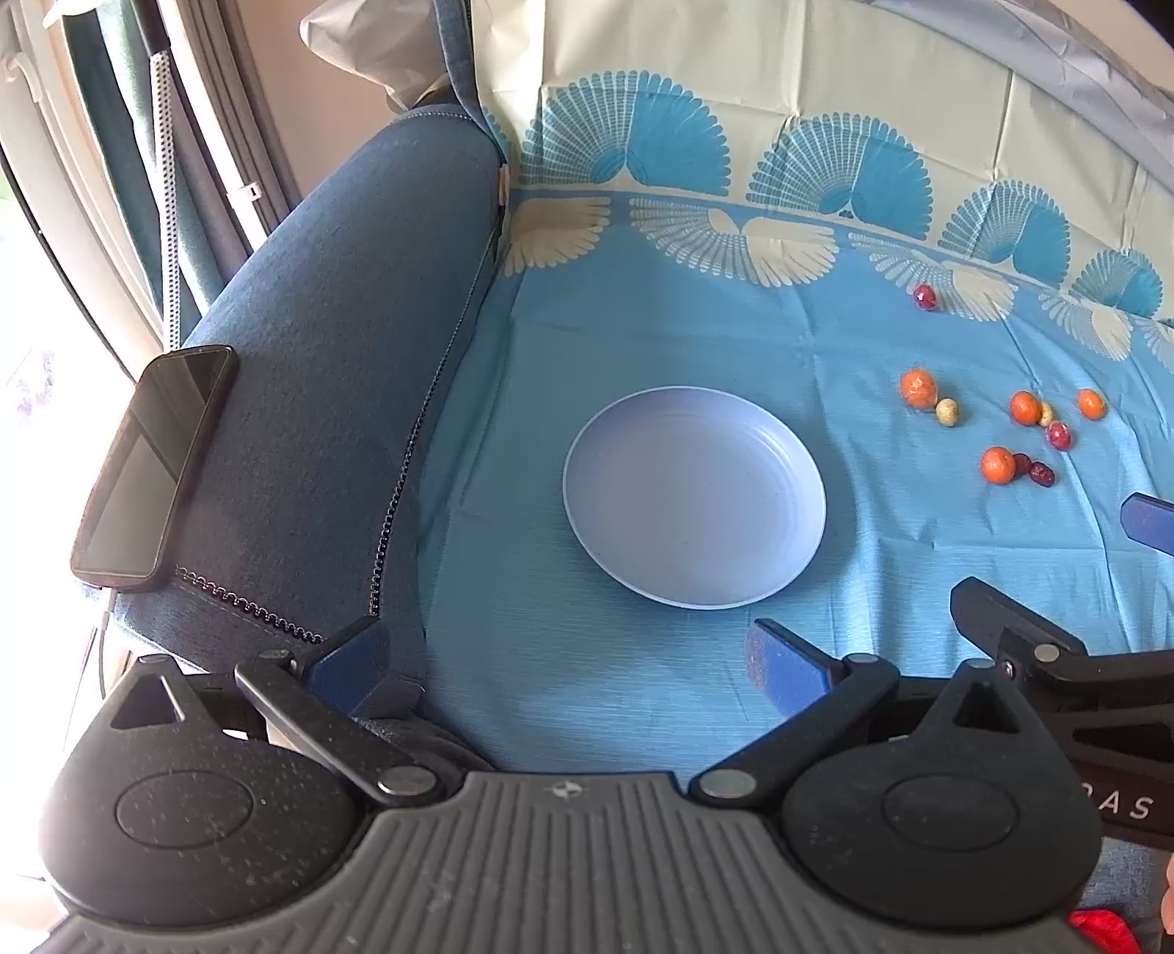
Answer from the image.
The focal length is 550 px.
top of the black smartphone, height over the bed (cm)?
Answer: 17.7 centimetres
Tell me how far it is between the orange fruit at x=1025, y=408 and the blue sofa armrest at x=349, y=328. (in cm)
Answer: 64.8 centimetres
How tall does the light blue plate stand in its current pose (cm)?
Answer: 1.9 centimetres
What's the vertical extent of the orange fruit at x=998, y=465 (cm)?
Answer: 2.5 centimetres
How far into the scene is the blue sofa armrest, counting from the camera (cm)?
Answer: 34.8 centimetres
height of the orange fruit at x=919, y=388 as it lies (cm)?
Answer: 2.8 centimetres
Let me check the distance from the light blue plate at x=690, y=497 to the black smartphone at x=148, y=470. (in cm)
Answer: 37.1 centimetres
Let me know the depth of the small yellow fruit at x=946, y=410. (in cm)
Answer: 43.4 centimetres
